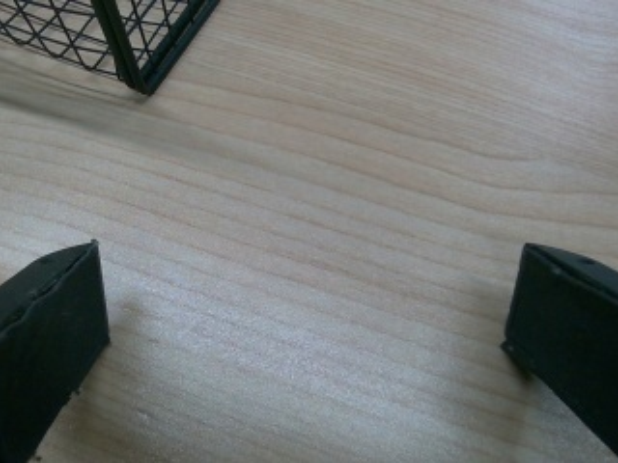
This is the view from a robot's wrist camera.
How far is it from the spot at (296, 157) over to the spot at (292, 184), in metres? Answer in a sentence.

The actual distance between the spot at (296, 157) and the spot at (292, 184) is close to 0.009 m.

distance the spot at (188, 332) and the spot at (350, 134)
(in metres) Answer in a sentence.

The distance separating the spot at (188, 332) and the spot at (350, 134) is roughly 0.072 m.

Distance of the spot at (512, 435) from the lens, in metres? Answer in a sentence.

Looking through the camera, the spot at (512, 435) is about 0.092 m away.

depth from camera for the spot at (188, 332)
(in metres) Answer in a sentence.

The depth of the spot at (188, 332) is 0.095 m.

Please tell me whether the spot at (292, 184) or the spot at (541, 423) is farther from the camera. Answer in a sentence.

Between the spot at (292, 184) and the spot at (541, 423), the greater distance from the camera belongs to the spot at (292, 184).

Work out how far the spot at (541, 423) is from the spot at (512, 435). (in metres) Answer in a sentence.

The distance from the spot at (541, 423) to the spot at (512, 435) is 0.007 m.

What's the z-distance of the spot at (296, 157) from the camera, in metres? Answer in a sentence.

Along the camera's viewing axis, the spot at (296, 157) is 0.120 m out.

